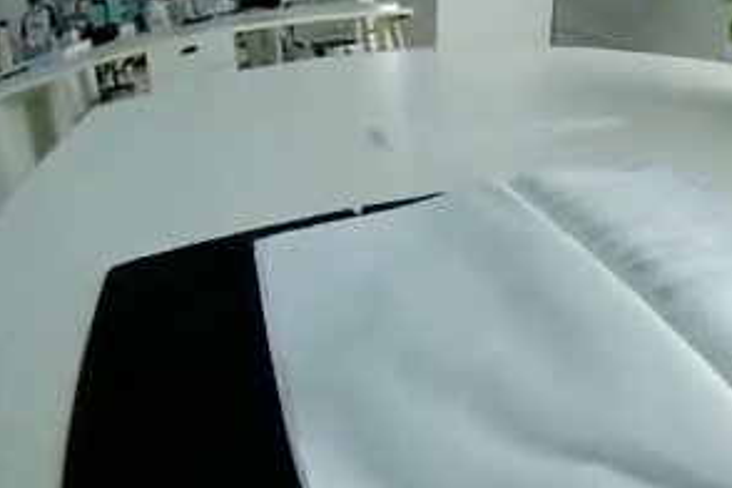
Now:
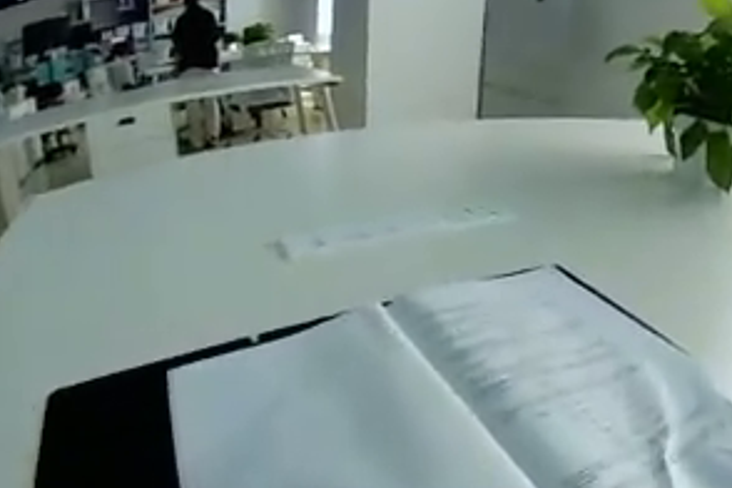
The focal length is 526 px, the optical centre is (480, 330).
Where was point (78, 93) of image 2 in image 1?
[135, 35]
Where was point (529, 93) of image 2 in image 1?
[601, 37]
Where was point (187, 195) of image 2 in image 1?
[262, 96]
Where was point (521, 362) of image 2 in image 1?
[667, 243]
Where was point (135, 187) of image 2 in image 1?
[203, 92]
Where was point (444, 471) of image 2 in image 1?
[605, 343]
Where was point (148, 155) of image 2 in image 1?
[210, 84]
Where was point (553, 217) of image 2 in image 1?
[662, 129]
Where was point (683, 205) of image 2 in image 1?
out of view
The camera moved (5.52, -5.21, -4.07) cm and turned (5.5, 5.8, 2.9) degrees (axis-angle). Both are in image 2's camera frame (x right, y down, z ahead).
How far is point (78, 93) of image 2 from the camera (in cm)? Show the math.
Same point in image 1: (135, 35)
Lens distortion: too large to triangulate
Estimated depth ≈ 363.6 cm
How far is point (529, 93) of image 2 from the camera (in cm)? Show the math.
Same point in image 1: (601, 37)
Lens distortion: too large to triangulate
Estimated depth ≈ 342.4 cm
